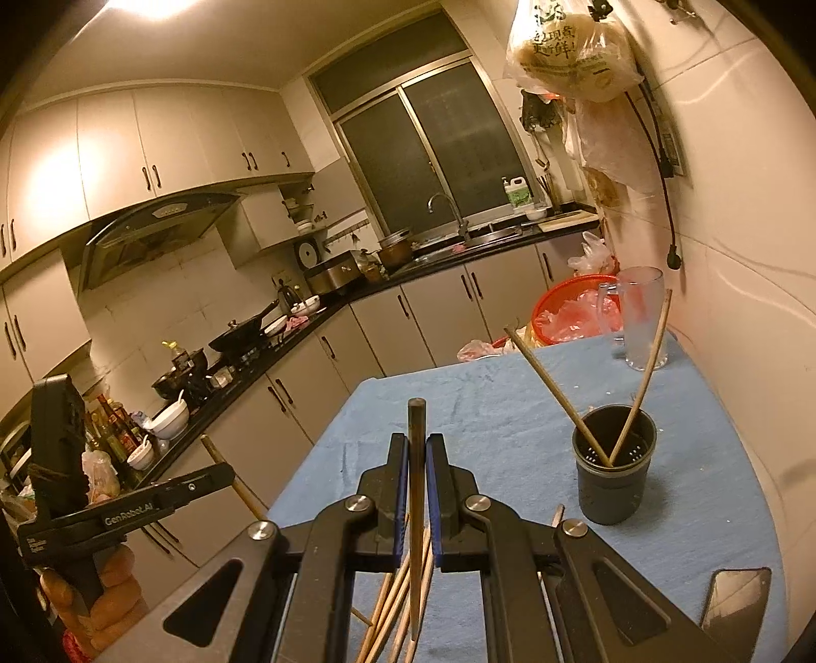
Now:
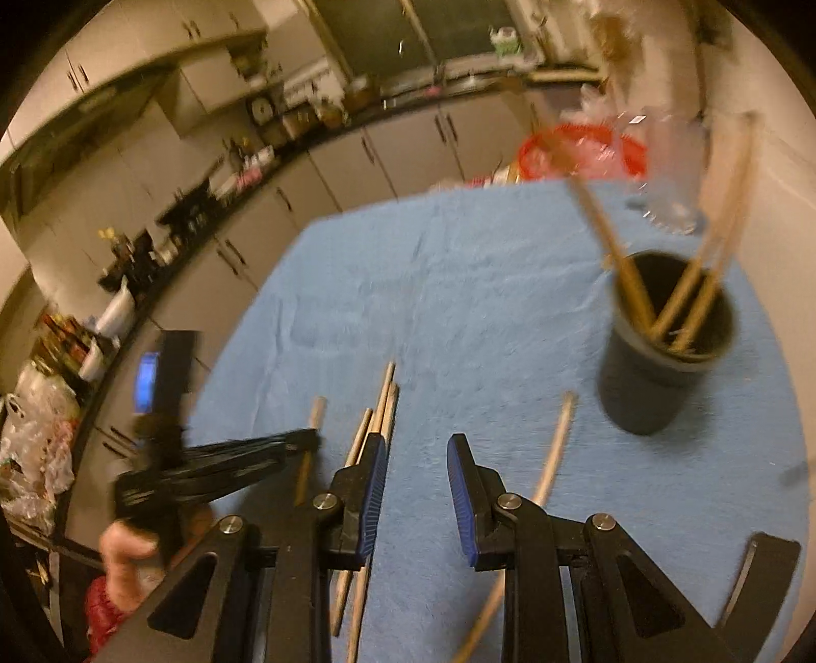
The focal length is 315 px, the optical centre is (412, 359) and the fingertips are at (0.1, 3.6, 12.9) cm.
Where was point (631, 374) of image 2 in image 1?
[593, 485]
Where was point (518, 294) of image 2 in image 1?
[529, 443]
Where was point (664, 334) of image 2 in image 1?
[615, 457]
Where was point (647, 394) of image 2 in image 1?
[604, 495]
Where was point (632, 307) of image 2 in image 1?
[588, 446]
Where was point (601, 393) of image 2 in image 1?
[581, 503]
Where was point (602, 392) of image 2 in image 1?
[581, 502]
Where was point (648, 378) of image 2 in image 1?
[600, 485]
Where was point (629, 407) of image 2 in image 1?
[599, 508]
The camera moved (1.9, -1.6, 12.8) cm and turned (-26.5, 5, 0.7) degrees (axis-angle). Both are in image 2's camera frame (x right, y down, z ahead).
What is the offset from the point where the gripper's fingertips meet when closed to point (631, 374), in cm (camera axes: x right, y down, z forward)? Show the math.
Same point in image 1: (593, 485)
Lens distortion: large, but it mostly cancels out here
Without the rotation = (593, 485) rotated by (26.5, -5, -0.7) degrees = (548, 329)
Shift in x = 548 - 631 = -83 px
Pixels from centre = 548 - 412 = 136 px
Depth = (focal length * move right - pixels from centre * move ahead) / shift = (315 * 1.9 - 136 * 12.8) / (-83) = (598.5 - 1740.8) / (-83) = -1142.3 / (-83) = 13.8 cm
Right of the camera ≈ 11.7 cm
Down from the camera ≈ 0.8 cm
From the fingertips = (right, down, depth) - fingertips = (11.7, 0.8, 13.8) - (0.1, 3.6, 12.9) = (11.6, -2.8, 0.9) cm
Between the fingers? no
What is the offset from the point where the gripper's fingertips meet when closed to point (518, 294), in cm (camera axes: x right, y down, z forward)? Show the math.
Same point in image 1: (529, 443)
Lens distortion: too large to triangulate
Estimated depth ≈ 28.5 cm
Right of the camera ≈ 10.1 cm
Down from the camera ≈ -6.3 cm
From the fingertips = (right, down, depth) - fingertips = (10.1, -6.3, 28.5) - (0.1, 3.6, 12.9) = (10.0, -9.9, 15.6) cm
Between the fingers? no
